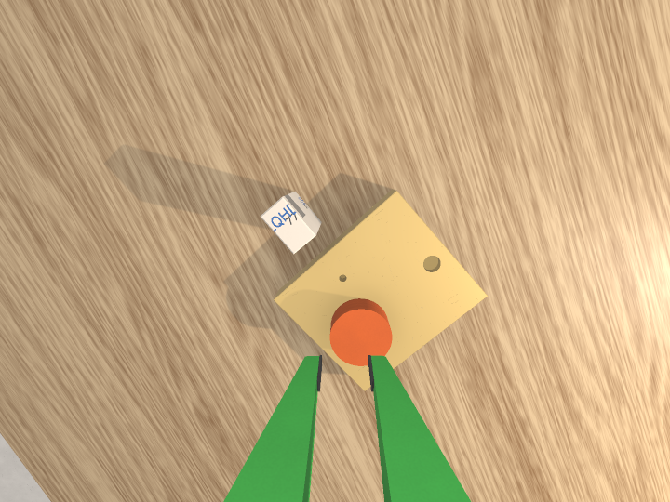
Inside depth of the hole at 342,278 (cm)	0.9
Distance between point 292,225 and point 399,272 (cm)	8.7
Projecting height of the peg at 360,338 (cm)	2.0
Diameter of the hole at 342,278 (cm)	0.5
